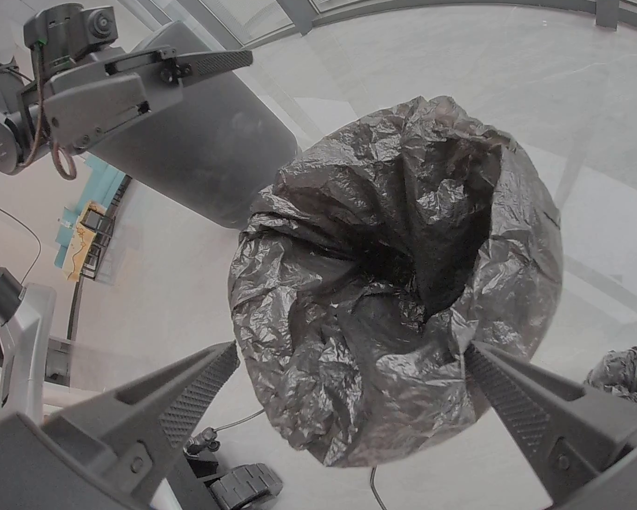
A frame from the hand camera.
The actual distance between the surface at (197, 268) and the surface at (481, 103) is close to 35.0 inches.
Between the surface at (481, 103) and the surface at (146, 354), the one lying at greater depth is the surface at (146, 354).
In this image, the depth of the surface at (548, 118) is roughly 10.6 inches.
